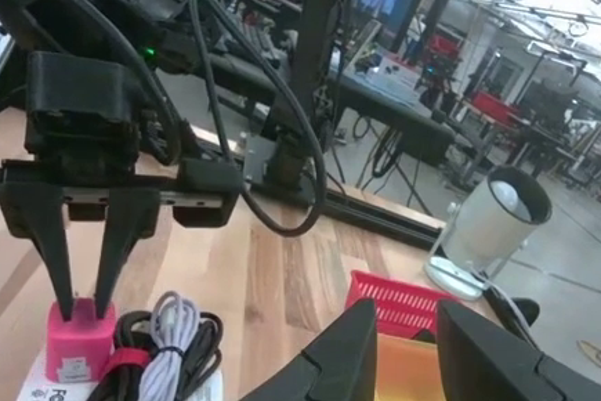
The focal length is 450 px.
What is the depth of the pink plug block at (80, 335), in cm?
27.2
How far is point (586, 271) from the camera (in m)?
4.087
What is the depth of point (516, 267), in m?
3.544
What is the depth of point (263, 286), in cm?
49.8
